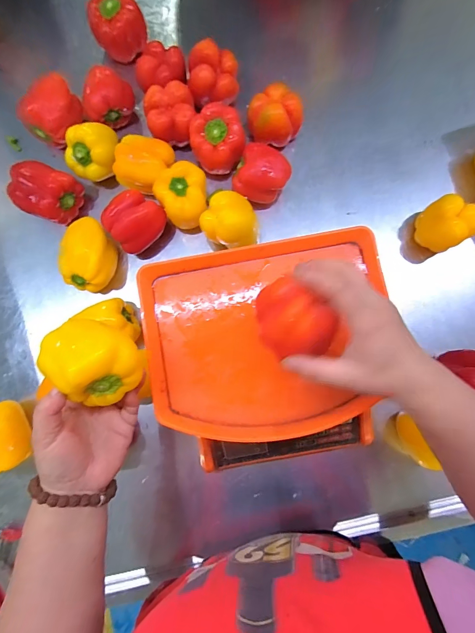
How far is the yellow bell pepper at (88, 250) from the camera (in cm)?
48.4
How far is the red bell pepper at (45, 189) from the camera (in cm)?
49.0
